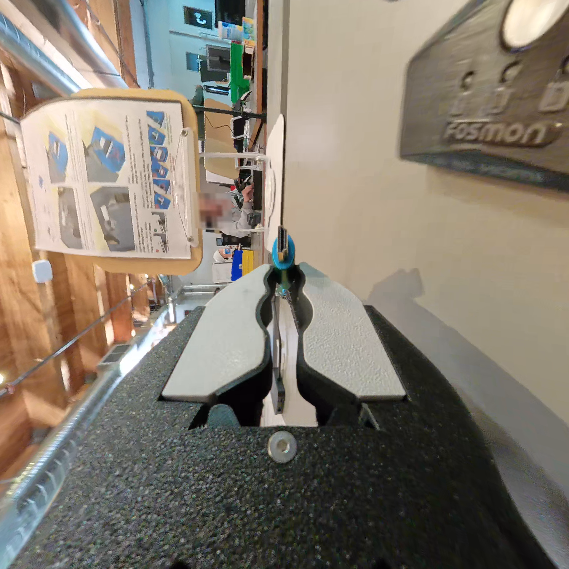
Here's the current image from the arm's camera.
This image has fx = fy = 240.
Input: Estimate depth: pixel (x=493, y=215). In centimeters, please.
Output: Maybe 8.7 cm.
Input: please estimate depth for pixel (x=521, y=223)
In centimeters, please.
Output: The camera is 7.8 cm from pixel (x=521, y=223).
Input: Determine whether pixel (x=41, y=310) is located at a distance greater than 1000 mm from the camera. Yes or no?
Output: yes
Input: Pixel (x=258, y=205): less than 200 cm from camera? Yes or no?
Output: yes
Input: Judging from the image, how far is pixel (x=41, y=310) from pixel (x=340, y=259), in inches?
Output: It's about 156.5 in.
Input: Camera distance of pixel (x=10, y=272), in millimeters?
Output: Pixel (x=10, y=272) sits about 2691 mm away.
